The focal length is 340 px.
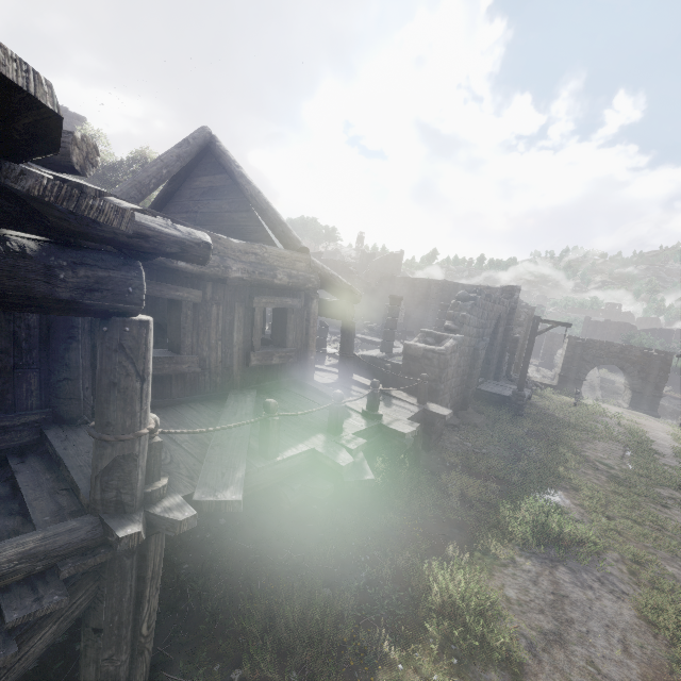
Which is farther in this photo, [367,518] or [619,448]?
[619,448]

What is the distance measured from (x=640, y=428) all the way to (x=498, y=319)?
28.8ft

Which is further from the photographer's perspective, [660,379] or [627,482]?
[660,379]

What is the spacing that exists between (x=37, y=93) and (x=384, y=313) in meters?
29.0

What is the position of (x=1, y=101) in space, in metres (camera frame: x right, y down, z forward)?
(-1.54, -1.08, 1.55)

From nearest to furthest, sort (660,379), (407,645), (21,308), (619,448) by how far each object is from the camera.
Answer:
(21,308) < (407,645) < (619,448) < (660,379)

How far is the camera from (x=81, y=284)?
8.55ft

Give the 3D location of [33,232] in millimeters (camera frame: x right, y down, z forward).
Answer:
(-3575, -1258, 3965)

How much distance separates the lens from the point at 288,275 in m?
7.27

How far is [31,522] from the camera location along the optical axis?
3449 mm

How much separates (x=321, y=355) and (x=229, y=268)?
35.0ft

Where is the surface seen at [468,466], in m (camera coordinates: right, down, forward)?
(3.72, 3.66, 9.88)

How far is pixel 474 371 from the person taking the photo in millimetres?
14914

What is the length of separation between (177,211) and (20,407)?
8428 mm

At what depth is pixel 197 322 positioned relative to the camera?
234 inches

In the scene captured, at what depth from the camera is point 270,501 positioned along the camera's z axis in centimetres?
688

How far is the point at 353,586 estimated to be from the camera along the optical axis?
17.1 ft

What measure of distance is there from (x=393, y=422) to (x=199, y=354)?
3.99 meters

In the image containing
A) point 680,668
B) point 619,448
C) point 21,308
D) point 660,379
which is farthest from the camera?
point 660,379

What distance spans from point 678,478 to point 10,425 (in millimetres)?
17078

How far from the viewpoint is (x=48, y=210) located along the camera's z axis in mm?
2283

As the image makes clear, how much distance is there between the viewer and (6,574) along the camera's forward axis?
8.17 ft
